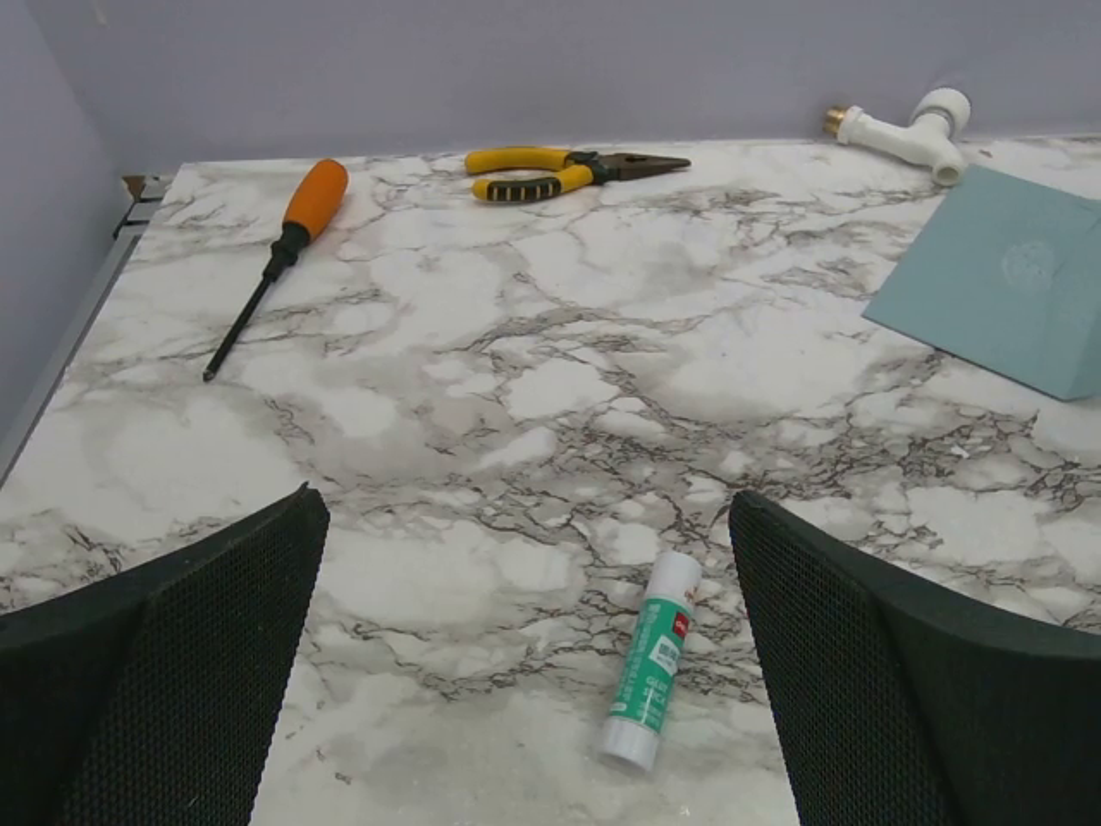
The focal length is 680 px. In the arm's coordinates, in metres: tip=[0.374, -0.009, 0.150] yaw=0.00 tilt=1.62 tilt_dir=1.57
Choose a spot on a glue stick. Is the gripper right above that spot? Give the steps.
Glue stick: pixel (632, 727)
Spot straight below the gripper: (534, 721)
Error right in the picture ≈ 0.033 m
Error up in the picture ≈ -0.007 m
Picture right, in the arm's axes = (cos(yaw), sin(yaw)) = (cos(0.00), sin(0.00)) = (1.000, 0.000)
Picture up, in the arm's axes = (-sin(yaw), cos(yaw)) = (0.000, 1.000)
Move = error right * picture right + error up * picture up = 0.033 * (1.000, 0.000) + (-0.007) * (0.000, 1.000) = (0.033, -0.007) m
New position = tip + move = (0.374, -0.009) + (0.033, -0.007) = (0.407, -0.016) m
Length of the move = sqrt(0.033^2 + (-0.007)^2) = 0.034 m
Lined up (within 0.02 m)? 0.034 >= 0.02, so no
